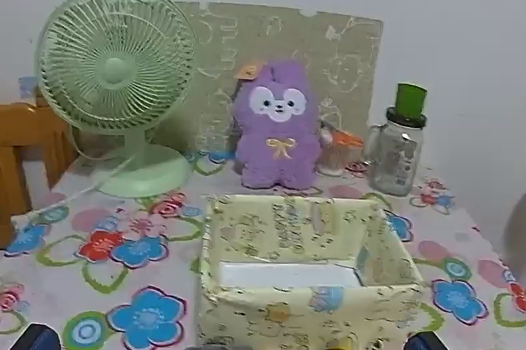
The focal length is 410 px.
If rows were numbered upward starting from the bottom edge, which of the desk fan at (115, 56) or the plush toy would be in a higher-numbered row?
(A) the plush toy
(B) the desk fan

B

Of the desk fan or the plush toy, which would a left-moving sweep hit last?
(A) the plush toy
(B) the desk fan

B

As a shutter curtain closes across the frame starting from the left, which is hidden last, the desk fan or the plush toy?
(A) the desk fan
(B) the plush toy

B

